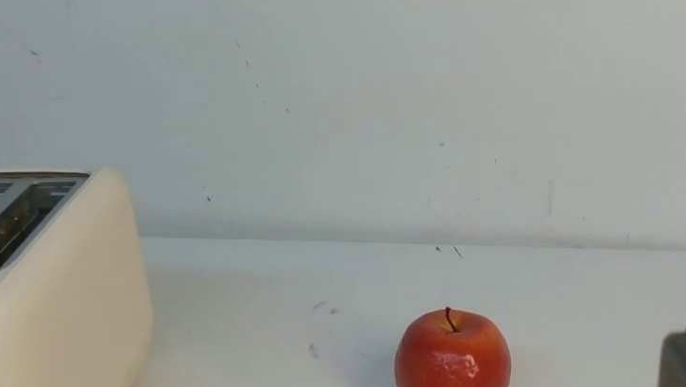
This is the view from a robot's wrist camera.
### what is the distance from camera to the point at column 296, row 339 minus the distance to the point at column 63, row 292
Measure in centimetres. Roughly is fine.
22cm

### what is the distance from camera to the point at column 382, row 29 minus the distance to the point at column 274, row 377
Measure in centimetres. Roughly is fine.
10cm

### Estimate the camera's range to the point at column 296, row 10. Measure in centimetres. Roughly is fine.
77cm

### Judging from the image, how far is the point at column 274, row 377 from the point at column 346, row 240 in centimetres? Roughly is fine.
24cm

